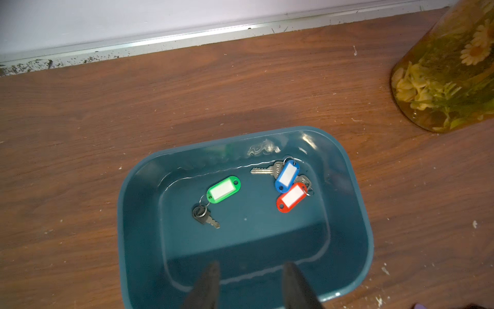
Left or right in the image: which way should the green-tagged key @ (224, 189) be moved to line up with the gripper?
right
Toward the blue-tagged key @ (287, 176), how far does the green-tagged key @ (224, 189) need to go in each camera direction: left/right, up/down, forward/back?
0.085 m to the right, 0.016 m up, 0.011 m forward
